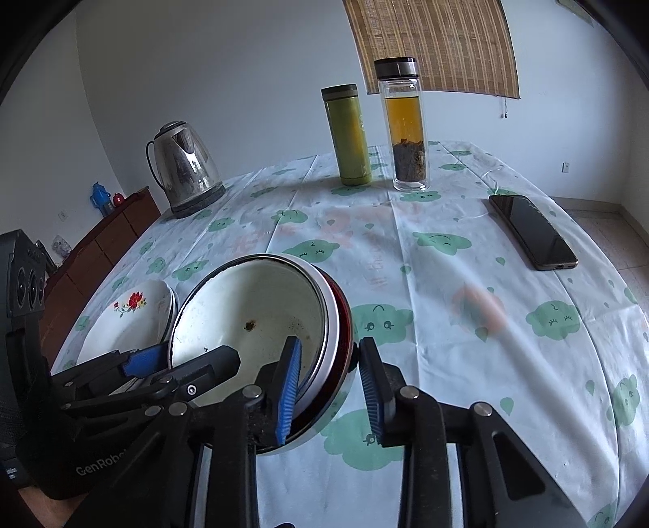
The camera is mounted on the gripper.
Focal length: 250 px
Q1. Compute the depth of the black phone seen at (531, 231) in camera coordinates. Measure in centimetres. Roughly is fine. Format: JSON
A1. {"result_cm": 23}

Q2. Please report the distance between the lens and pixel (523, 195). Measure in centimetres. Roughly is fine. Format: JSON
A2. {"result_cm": 30}

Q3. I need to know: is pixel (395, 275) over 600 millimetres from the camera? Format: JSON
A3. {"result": false}

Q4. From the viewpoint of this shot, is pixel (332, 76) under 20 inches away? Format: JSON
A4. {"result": false}

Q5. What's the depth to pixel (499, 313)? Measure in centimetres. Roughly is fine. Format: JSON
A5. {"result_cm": 18}

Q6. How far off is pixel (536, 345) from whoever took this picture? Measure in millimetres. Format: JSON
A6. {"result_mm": 143}

